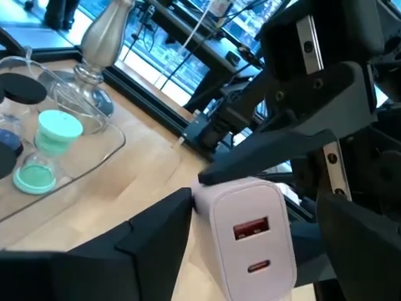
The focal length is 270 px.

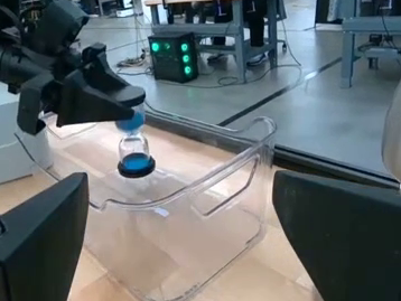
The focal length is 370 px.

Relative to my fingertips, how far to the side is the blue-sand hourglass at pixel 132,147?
left by 3.3 cm
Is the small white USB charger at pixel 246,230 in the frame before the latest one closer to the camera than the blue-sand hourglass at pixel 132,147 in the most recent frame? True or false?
true
